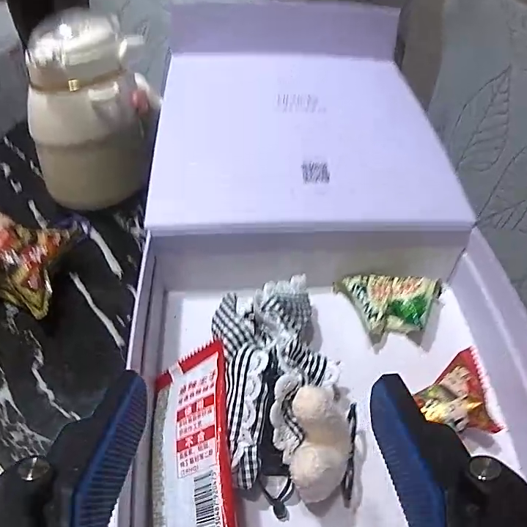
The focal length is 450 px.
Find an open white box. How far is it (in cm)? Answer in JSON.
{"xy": [505, 348], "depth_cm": 24.4}
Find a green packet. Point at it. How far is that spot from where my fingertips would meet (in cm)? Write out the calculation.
Where the fingertips would meet: pixel (253, 379), depth: about 13.1 cm
Green packet: pixel (391, 301), depth: about 28.4 cm
Ahead = object depth - fingertip depth = 28.4 - 13.1 = 15.3 cm
Right of the fingertips: about 9.0 cm
Down from the fingertips: about -0.9 cm
Distance = sqrt(ahead^2 + right^2 + down^2) = sqrt(15.3^2 + 9.0^2 + (-0.9)^2) = 17.8 cm
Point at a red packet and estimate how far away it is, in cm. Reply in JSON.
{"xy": [454, 396], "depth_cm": 21.4}
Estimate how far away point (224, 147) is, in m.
0.314
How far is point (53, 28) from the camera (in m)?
0.282
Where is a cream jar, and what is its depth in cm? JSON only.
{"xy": [87, 125], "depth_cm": 30.8}
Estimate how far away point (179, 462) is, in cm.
19.9
